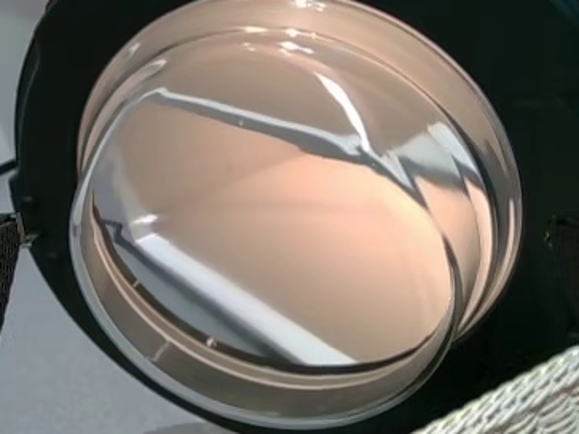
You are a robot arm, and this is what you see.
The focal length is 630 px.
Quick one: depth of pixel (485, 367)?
roughly 17.7 inches
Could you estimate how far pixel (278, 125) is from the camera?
roughly 13.3 inches
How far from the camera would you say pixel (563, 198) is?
roughly 14.8 inches
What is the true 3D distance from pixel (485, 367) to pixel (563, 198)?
roughly 5.4 inches
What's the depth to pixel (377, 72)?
roughly 13.3 inches
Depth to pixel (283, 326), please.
roughly 15.2 inches
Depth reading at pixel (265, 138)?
roughly 13.5 inches
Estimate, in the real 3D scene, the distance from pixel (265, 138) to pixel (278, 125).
roughly 0.4 inches
